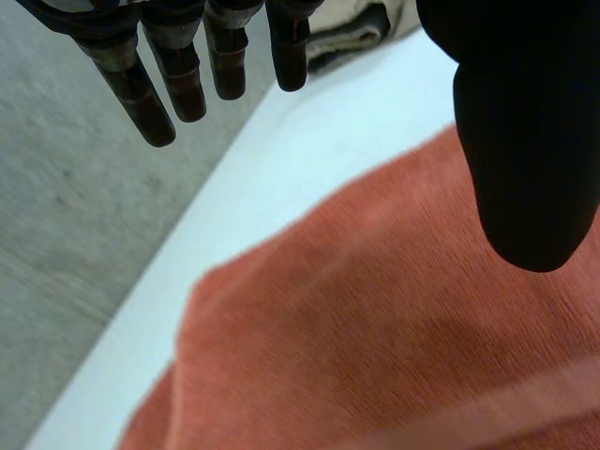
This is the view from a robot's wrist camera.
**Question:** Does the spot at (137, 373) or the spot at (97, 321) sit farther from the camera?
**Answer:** spot at (97, 321)

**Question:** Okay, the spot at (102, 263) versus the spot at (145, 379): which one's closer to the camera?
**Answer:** spot at (145, 379)

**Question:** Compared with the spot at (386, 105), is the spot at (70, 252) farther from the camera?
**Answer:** Yes

